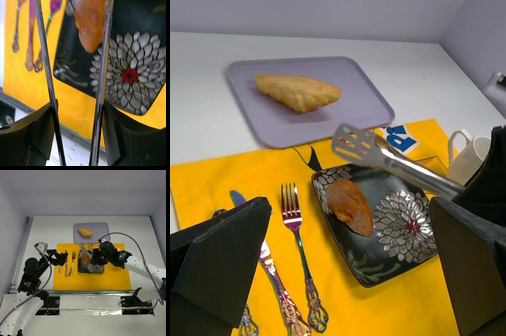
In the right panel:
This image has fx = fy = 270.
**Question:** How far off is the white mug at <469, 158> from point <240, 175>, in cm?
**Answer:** Approximately 38.0 cm

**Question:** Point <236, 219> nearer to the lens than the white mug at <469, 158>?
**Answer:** Yes

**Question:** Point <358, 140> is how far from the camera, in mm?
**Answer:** Approximately 335 mm

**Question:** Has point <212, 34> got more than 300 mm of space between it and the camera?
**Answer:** Yes

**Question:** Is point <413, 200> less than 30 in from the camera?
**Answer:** Yes

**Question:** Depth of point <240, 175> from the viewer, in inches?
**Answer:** Approximately 16.6 in

